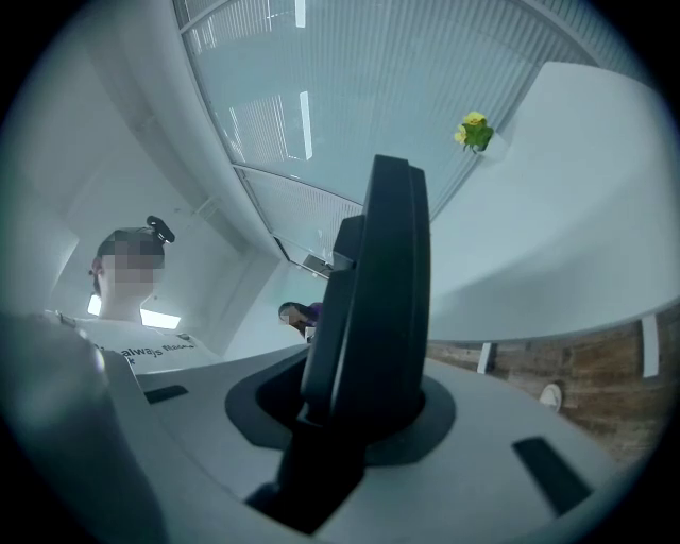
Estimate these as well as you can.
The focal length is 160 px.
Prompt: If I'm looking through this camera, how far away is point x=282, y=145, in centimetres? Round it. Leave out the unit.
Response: 75

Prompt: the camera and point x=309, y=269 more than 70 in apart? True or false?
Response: True.

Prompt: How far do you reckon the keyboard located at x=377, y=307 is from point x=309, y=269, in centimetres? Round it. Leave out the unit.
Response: 276

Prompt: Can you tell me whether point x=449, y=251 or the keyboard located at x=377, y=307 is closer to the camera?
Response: keyboard located at x=377, y=307

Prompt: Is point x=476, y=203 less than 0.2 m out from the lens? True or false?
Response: False.

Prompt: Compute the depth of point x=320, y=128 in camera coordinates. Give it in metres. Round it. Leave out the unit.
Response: 0.59

